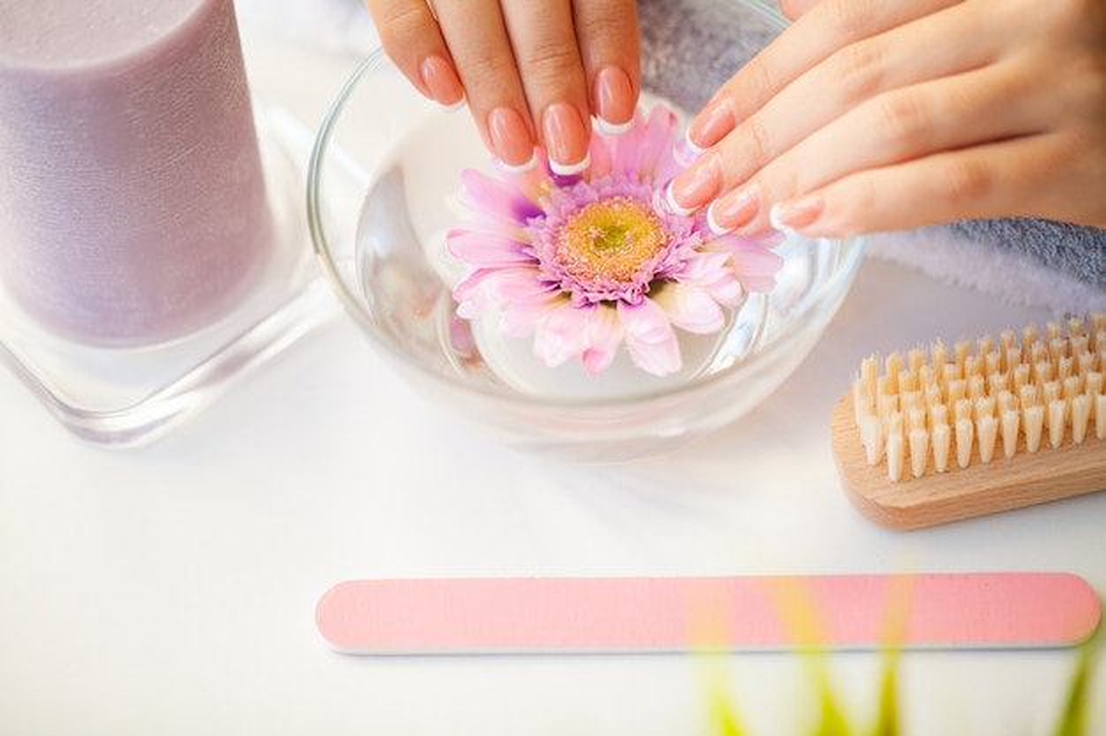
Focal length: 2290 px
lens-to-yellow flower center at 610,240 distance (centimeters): 56
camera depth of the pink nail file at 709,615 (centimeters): 52
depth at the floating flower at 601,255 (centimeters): 55
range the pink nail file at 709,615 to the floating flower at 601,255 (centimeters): 9
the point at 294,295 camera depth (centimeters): 58
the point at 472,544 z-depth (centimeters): 54
